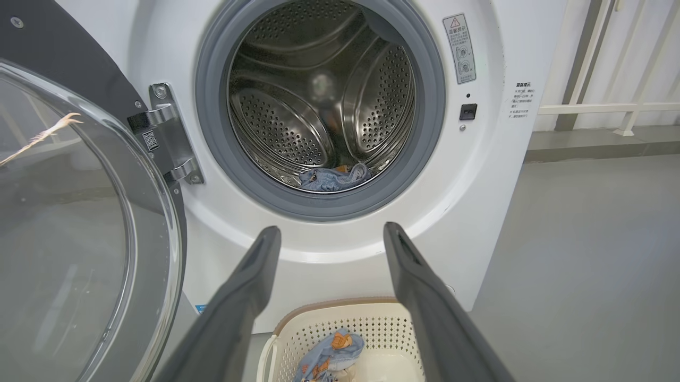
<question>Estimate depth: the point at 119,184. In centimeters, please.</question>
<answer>21.9 cm, roughly.</answer>
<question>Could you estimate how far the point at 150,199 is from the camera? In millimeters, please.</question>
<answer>Estimated at 213 mm.</answer>
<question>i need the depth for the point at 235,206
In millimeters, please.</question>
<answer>Looks like 385 mm.</answer>
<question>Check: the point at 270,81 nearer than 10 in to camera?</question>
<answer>No.</answer>
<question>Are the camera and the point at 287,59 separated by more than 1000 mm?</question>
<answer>No.</answer>
